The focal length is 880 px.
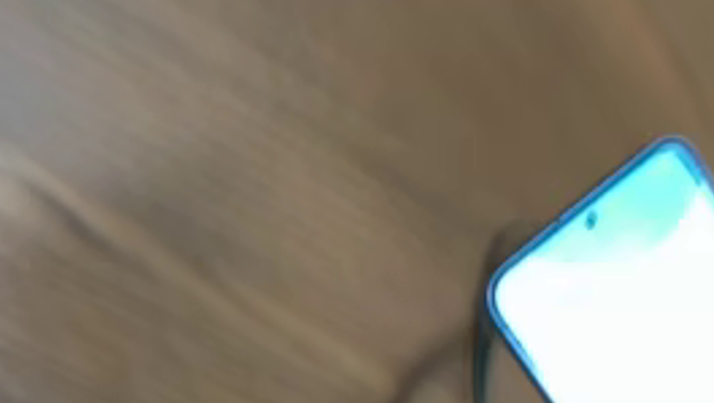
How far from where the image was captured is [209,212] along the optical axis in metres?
0.379

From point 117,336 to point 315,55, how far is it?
0.158 meters

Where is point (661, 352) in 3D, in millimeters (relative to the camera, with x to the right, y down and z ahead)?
(86, 43, 238)

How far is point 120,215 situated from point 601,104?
0.396 meters

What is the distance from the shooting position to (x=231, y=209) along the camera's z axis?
15.25 inches

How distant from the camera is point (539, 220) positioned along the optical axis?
1.856 ft

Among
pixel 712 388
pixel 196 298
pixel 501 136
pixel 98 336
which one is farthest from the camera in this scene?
pixel 501 136

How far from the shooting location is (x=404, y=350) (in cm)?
46.3

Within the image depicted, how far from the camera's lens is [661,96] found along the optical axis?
0.715 metres

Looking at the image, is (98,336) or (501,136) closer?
(98,336)

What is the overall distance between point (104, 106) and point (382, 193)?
0.500 ft

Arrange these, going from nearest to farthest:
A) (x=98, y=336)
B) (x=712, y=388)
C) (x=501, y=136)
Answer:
(x=712, y=388) → (x=98, y=336) → (x=501, y=136)

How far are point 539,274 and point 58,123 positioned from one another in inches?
7.37

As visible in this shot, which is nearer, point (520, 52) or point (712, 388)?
point (712, 388)

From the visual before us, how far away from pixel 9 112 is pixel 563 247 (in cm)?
19.5

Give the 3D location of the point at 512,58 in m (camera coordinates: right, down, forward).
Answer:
(0.099, -0.090, 0.550)

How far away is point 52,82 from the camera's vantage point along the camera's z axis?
33.5cm

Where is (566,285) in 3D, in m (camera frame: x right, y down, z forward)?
(0.057, 0.023, 0.235)

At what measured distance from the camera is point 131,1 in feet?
1.181

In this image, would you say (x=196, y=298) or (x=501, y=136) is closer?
(x=196, y=298)

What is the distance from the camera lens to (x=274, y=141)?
40.6 cm

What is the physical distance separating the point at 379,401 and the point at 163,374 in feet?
0.414

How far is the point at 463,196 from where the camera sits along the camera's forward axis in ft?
1.655
